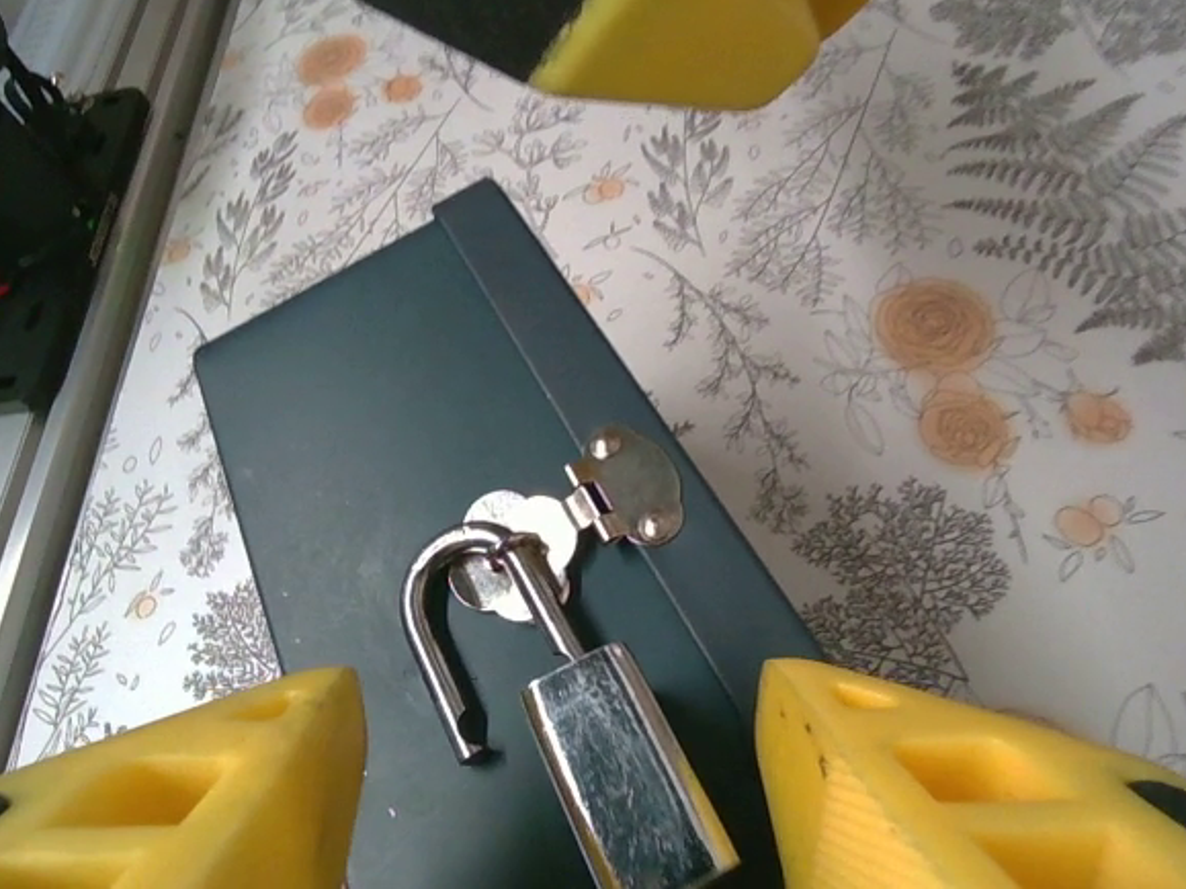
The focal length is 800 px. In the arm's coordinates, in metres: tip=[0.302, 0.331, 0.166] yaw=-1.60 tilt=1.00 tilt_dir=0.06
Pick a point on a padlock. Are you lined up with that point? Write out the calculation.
Padlock: at (638, 808)
Where the gripper would land if lowered straight down: (560, 701)
Offset right in the image ≈ 0.008 m
Offset up in the image ≈ -0.012 m
Image right, in the arm's axes = (cos(yaw), sin(yaw)) = (cos(-1.60), sin(-1.60)) = (-0.029, -1.000)
Image up, in the arm's axes = (-sin(yaw), cos(yaw)) = (1.000, -0.029)
Move = offset right · image right + offset up · image up = 0.008 · (-0.029, -1.000) + (-0.012) · (1.000, -0.029) = (-0.012, -0.008) m
Target = tip + move = (0.302, 0.331) + (-0.012, -0.008) = (0.290, 0.323) m
Length of the move = √((-0.012)² + (-0.008)²) = 0.014 m
Lined up (within 0.02 m)? 0.014 < 0.02, so yes
